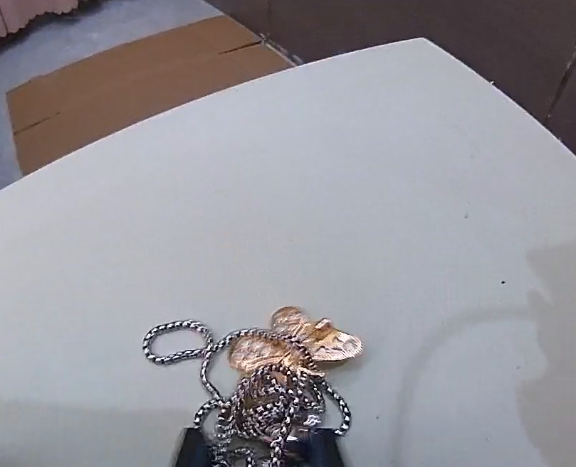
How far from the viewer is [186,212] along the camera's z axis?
0.560 feet

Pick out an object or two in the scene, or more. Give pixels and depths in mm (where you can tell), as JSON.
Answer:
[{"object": "tangled silver chain", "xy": [266, 425]}, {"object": "white table", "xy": [394, 190], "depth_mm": 184}, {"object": "gold pendant", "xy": [307, 335], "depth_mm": 140}]

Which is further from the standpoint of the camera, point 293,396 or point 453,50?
point 453,50

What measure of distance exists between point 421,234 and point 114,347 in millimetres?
123

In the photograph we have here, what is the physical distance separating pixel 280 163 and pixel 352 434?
0.12 metres

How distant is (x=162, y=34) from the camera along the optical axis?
1.17 metres

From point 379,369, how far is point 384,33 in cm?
78.3

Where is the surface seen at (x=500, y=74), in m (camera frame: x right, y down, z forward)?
(0.324, -0.260, 0.592)

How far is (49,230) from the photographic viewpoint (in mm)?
163

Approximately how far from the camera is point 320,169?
189mm

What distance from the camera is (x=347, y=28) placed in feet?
2.78

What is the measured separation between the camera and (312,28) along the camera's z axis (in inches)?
37.31

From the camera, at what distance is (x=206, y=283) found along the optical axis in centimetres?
15.2

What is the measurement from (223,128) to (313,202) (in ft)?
0.20

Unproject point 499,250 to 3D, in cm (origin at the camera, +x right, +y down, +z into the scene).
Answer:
(8.8, 0.3, 16.9)

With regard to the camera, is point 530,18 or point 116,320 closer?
point 116,320

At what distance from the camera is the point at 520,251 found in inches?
6.70
